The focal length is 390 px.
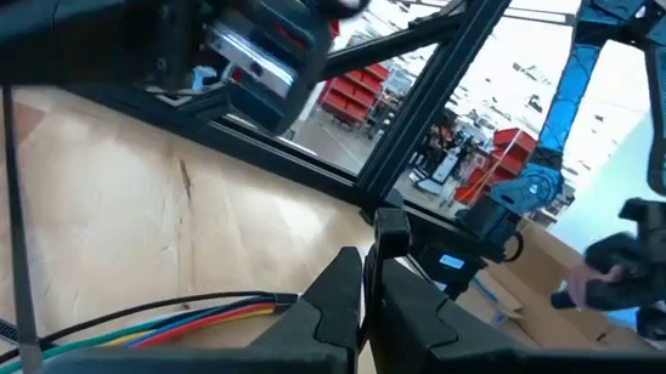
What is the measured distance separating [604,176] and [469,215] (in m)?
3.500

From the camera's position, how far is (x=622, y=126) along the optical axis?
3.452m

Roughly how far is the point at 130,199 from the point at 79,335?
10.7 centimetres

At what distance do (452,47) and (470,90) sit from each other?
4.397 m

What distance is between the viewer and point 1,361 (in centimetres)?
11.1

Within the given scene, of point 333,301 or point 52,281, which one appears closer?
point 333,301

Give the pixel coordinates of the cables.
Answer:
(161, 321)

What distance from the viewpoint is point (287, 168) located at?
419mm

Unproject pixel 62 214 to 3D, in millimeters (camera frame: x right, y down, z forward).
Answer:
(-129, 13, 182)

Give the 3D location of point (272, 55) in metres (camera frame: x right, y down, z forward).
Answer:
(-0.023, -0.050, 0.150)

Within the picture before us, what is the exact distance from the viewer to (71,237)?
0.172 metres

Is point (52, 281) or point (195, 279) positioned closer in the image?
point (52, 281)

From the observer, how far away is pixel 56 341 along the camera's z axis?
0.125m

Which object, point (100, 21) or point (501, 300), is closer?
point (100, 21)

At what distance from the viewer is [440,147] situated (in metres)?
4.716

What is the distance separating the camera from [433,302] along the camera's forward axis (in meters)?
0.071

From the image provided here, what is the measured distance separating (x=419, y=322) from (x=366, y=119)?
4.366m

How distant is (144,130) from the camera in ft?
1.073
